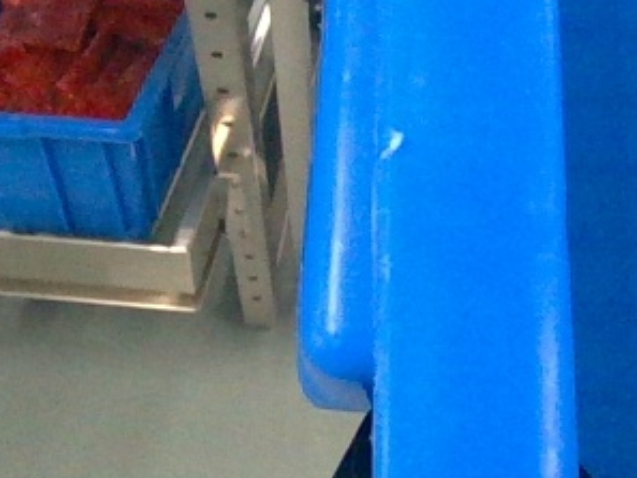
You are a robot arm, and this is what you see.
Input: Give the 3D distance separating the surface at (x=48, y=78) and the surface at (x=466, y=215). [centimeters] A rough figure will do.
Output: about 110 cm
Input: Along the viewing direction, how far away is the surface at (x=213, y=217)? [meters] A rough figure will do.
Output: about 1.03 m
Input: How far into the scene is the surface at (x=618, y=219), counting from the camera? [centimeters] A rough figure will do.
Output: about 23 cm
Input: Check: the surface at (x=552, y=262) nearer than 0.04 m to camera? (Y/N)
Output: N
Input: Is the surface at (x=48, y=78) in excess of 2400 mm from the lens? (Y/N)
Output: N
